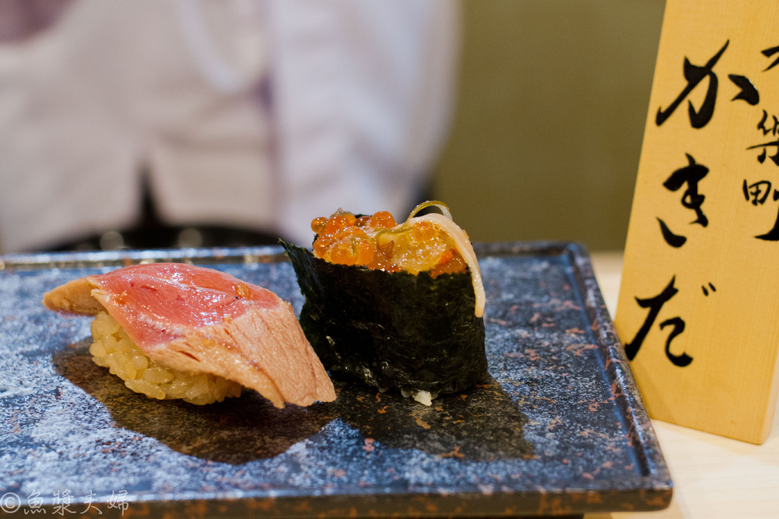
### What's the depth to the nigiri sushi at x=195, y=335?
About 8.5 inches.

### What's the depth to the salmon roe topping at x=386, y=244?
About 8.8 inches.

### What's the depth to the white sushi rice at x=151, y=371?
About 8.9 inches.

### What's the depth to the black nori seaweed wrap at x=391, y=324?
About 8.8 inches.

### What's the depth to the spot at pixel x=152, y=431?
About 8.5 inches.

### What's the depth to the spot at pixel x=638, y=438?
About 8.1 inches.

